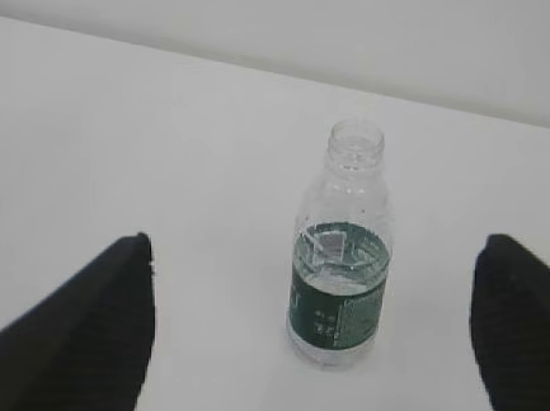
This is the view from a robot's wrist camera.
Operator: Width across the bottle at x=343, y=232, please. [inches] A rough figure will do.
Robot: 2 inches.
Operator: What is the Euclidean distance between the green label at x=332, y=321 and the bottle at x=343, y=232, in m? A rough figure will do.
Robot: 0.06 meters.
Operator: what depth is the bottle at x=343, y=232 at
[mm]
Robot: 341 millimeters.
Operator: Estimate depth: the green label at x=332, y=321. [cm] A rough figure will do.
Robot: 37 centimeters.
